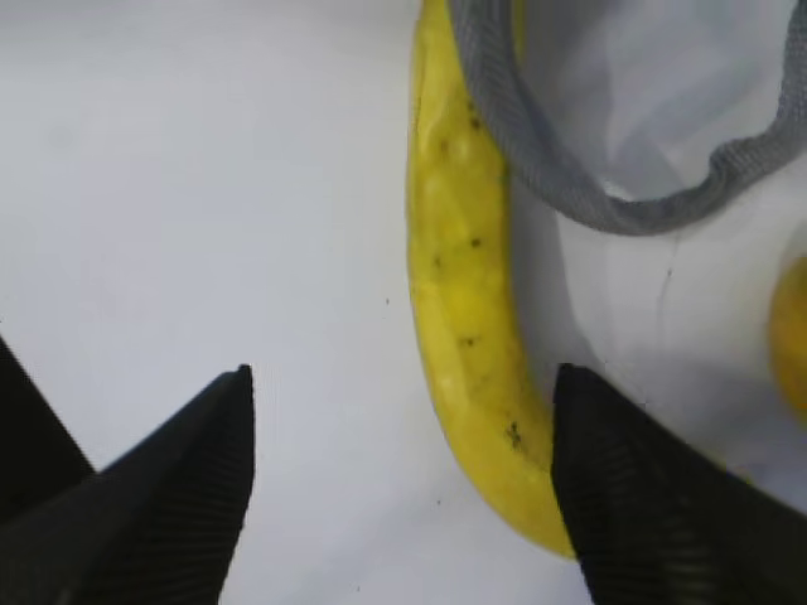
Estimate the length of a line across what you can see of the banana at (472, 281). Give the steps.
Physical span: about 2.9 cm
Edge pixels: (410, 293), (509, 275)
Span in the image = sqrt((509 - 410)^2 + (293 - 275)^2) = 101 px
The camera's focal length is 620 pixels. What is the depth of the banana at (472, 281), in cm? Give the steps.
Distance from the camera = focal length * physical span / span in the image = 620 * 2.9 / 101 = 17.8 cm
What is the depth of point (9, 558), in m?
0.06
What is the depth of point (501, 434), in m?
0.18
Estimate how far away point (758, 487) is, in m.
0.22
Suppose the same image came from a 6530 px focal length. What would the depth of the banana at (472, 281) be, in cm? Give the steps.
Distance from the camera = focal length * physical span / span in the image = 6530 * 2.9 / 101 = 187.5 cm
